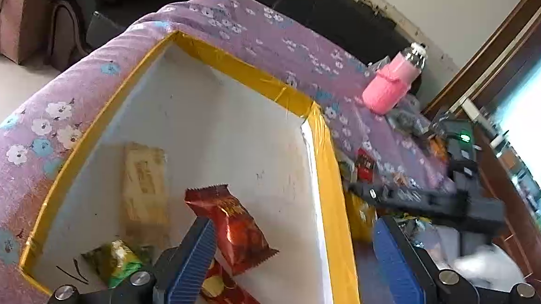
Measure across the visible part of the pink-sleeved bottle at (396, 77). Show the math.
Physical size ~ 8.5 cm
Endpoints: (380, 66), (411, 87)
Size in pixels = sqrt((411 - 380)**2 + (87 - 66)**2) = 37 px
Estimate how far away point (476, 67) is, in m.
1.623
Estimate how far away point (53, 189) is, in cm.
12.1
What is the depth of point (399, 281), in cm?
8.2
